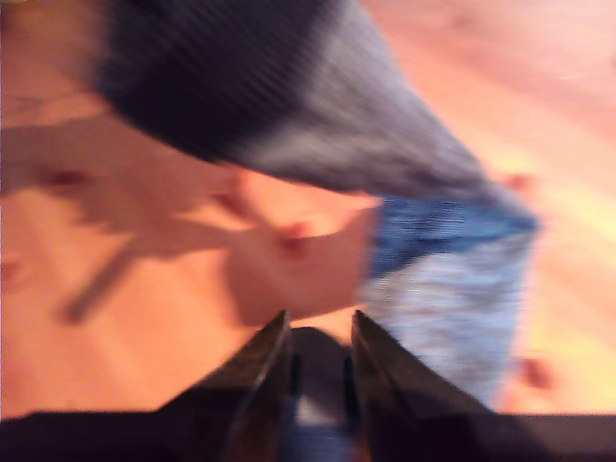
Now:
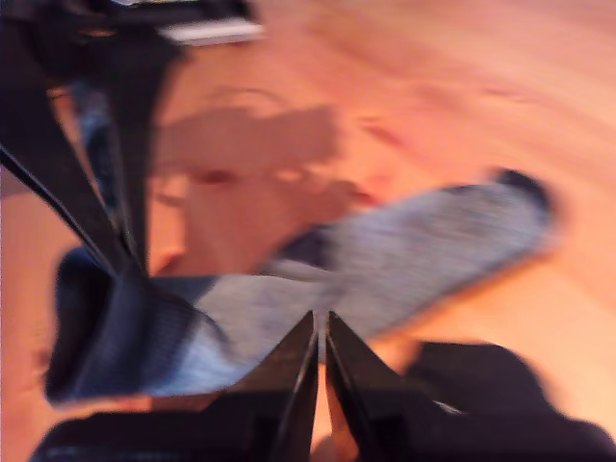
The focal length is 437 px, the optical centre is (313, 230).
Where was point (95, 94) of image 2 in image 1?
out of view
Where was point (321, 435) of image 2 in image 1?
hidden
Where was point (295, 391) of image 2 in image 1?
on the gripper
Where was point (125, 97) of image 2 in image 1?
out of view
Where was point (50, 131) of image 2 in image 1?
moved
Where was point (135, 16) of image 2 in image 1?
out of view
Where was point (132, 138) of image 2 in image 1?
out of view
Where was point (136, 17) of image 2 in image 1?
out of view
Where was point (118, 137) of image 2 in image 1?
out of view
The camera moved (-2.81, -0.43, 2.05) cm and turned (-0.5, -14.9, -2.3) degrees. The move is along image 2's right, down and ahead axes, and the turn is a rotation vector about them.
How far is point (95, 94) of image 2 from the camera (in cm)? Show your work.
Match in image 1: out of view, so can't triangulate
Depth by eye ≈ 14.8 cm
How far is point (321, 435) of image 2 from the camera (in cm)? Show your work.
Match in image 1: hidden, so can't triangulate
Depth by eye ≈ 20.4 cm
